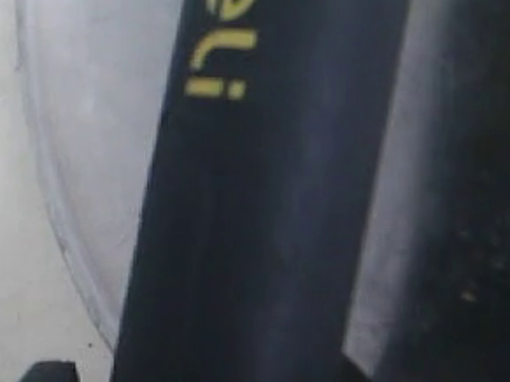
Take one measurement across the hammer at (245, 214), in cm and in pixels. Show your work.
Actual span ≈ 2.5 cm
Edges: (146, 196), (361, 236)
Span in pixels = sqrt((361 - 146)^2 + (236 - 196)^2) = 219 px
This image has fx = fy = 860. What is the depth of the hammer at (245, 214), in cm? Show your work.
Depth = focal length * actual span / span in pixels = 860 * 2.5 / 219 = 9.8 cm
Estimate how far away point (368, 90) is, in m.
0.093
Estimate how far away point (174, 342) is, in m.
0.093
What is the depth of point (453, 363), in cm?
11.9
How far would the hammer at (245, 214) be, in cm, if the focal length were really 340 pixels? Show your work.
Depth = focal length * actual span / span in pixels = 340 * 2.5 / 219 = 3.9 cm
